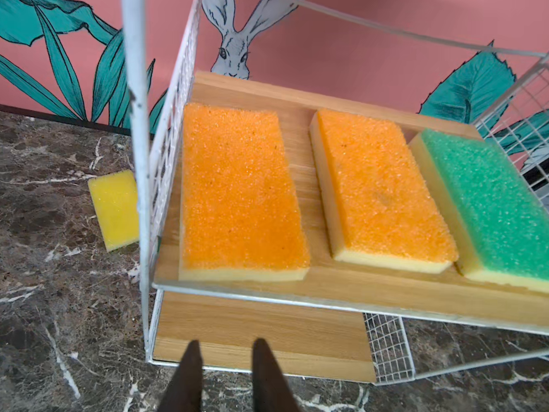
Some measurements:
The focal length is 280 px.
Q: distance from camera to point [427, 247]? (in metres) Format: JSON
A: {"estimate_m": 0.180}
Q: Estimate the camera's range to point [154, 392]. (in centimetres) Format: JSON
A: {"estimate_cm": 31.0}
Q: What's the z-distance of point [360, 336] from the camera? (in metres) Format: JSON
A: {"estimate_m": 0.426}
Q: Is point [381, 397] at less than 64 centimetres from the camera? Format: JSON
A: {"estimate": true}
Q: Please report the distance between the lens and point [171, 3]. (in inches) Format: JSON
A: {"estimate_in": 14.4}
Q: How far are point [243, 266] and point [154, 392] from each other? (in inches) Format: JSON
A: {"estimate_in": 10.6}
